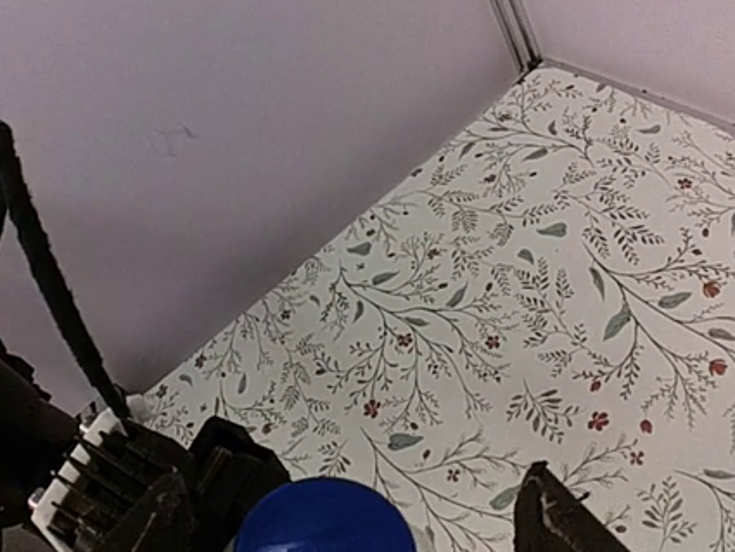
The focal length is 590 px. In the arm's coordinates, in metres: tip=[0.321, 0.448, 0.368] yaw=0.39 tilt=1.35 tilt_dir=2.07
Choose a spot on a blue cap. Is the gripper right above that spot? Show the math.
Blue cap: pixel (325, 547)
Going straight down, the gripper lands at: (353, 500)
Offset right in the picture ≈ -0.002 m
Offset up in the picture ≈ -0.010 m
Picture right, in the arm's axes = (cos(yaw), sin(yaw)) = (cos(0.39), sin(0.39)) = (0.925, 0.380)
Picture up, in the arm's axes = (-sin(yaw), cos(yaw)) = (-0.380, 0.925)
Move = offset right × picture right + offset up × picture up = -0.002 × (0.925, 0.380) + (-0.010) × (-0.380, 0.925) = (0.002, -0.010) m
New position = tip + move = (0.321, 0.448) + (0.002, -0.010) = (0.323, 0.438) m
Length of the move = √(0.002² + (-0.010)²) = 0.010 m
Lined up (within 0.02 m)? 0.010 < 0.02, so yes
